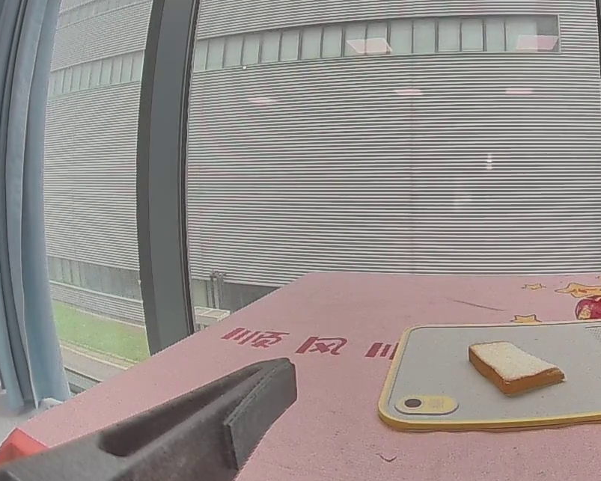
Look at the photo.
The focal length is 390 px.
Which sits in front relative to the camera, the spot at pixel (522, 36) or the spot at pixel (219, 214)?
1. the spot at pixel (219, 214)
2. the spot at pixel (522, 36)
2.
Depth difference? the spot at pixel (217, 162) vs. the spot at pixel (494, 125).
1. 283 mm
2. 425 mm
2.
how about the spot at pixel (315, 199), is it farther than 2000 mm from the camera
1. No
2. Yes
1.
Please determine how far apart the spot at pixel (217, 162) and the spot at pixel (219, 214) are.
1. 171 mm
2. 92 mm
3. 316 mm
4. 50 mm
1.
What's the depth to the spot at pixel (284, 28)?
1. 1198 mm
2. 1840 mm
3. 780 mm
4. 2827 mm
1.
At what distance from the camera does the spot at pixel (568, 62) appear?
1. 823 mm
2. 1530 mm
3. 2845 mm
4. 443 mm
1.
